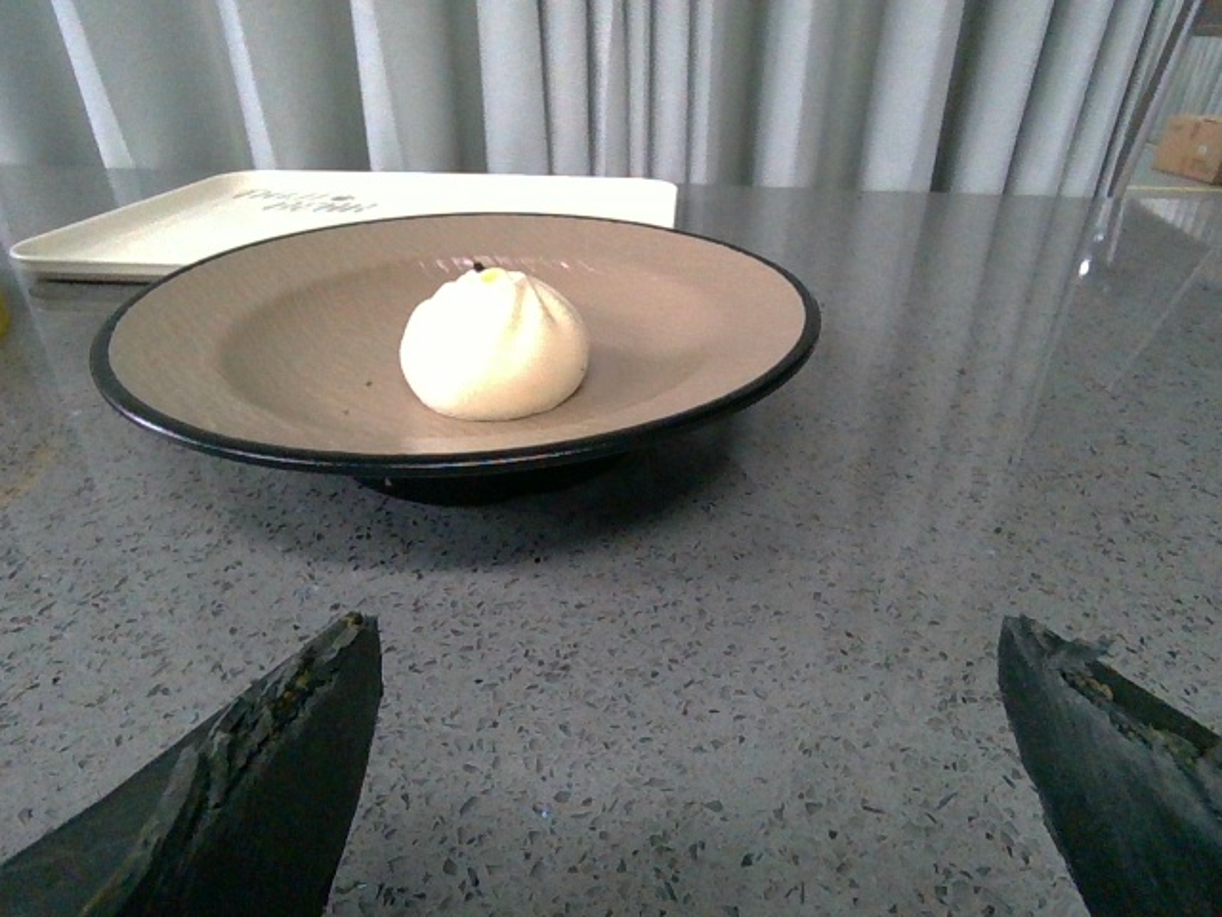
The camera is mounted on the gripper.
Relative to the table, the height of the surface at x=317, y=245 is 49 mm.
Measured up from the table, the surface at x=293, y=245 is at 51 mm.
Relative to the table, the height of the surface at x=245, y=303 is 41 mm.
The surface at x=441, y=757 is 0 mm above the table.
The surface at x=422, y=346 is 44 mm above the table.
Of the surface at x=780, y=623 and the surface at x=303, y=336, the surface at x=780, y=623 is lower.
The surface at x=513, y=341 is 48 mm above the table.
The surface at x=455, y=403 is 29 mm above the table.
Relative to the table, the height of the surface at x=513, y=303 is 57 mm.
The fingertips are 58 mm off the table.
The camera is 128 mm above the table.
